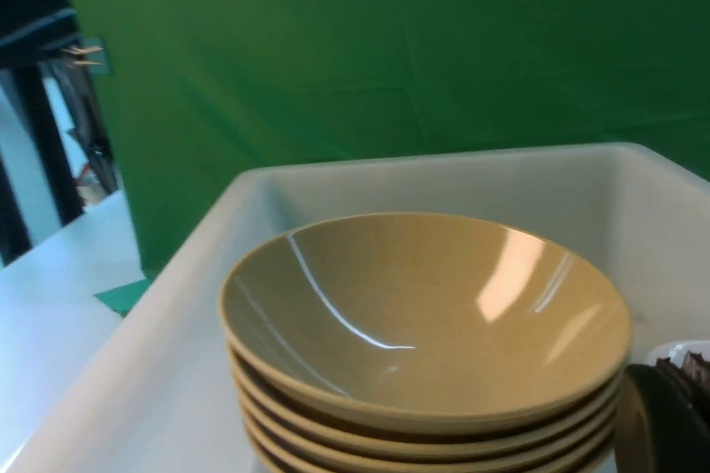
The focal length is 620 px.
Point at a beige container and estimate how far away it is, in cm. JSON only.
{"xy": [429, 323], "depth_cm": 40.8}
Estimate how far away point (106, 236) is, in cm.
90.6
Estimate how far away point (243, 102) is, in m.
0.64
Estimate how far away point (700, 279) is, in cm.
48.2
